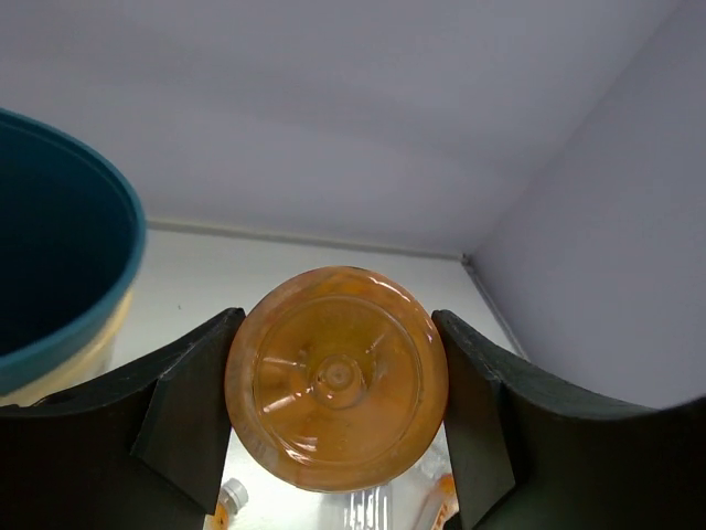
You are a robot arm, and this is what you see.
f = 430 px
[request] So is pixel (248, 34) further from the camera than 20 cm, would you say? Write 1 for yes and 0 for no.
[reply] 1
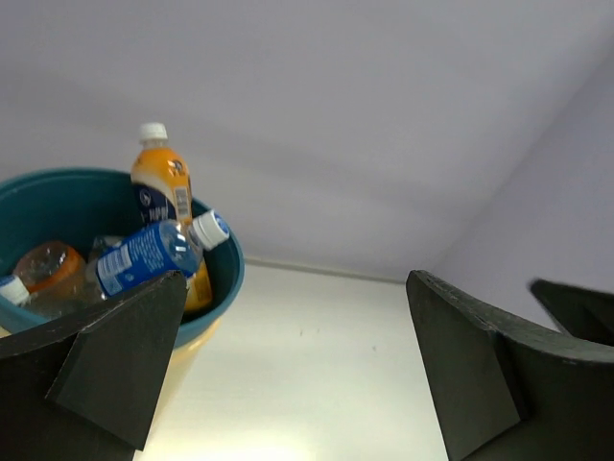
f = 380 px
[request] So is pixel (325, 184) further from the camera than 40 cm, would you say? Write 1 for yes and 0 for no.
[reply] 1
